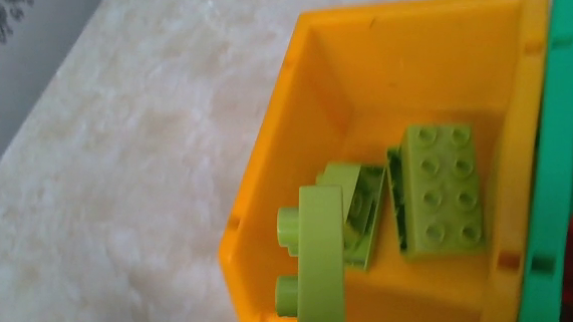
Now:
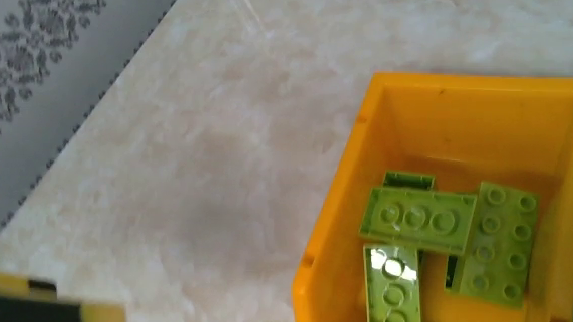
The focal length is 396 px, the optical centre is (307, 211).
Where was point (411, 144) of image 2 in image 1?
[354, 95]
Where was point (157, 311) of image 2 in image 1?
[104, 306]
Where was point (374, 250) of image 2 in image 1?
hidden
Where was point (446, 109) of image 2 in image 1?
[379, 45]
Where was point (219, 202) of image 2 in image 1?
[163, 184]
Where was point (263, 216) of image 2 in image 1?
[208, 192]
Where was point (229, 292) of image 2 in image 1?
[176, 277]
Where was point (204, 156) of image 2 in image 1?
[146, 139]
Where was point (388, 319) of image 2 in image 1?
hidden
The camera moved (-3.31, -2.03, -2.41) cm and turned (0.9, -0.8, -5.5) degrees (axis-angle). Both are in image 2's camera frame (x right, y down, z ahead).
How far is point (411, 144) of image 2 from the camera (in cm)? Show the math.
Same point in image 1: (354, 95)
Lens distortion: small
With the camera's turn undone = (354, 95) rotated by (-0.9, 0.8, 5.5) degrees = (370, 107)
Shift in x = 370 − 411 = -41 px
Pixels from centre = 370 − 307 = 63 px
Depth = (focal length × move right − pixels from centre × move ahead) ÷ shift = (396 × (-3.31) − 63 × (-2.41)) ÷ (-41) = (-1310.76 − (-151.83)) ÷ (-41) = -1158.93 ÷ (-41) = 28.3 cm
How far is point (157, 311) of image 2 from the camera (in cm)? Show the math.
Same point in image 1: (104, 306)
Lens distortion: small
With the camera's turn undone = (104, 306) rotated by (-0.9, 0.8, 5.5) degrees = (102, 292)
Shift in x = 102 − 157 = -55 px
Pixels from centre = 102 − 307 = -205 px
Depth = (focal length × move right − pixels from centre × move ahead) ÷ shift = (396 × (-3.31) − (-205) × (-2.41)) ÷ (-55) = (-1310.76 − 494.05) ÷ (-55) = -1804.81 ÷ (-55) = 32.8 cm
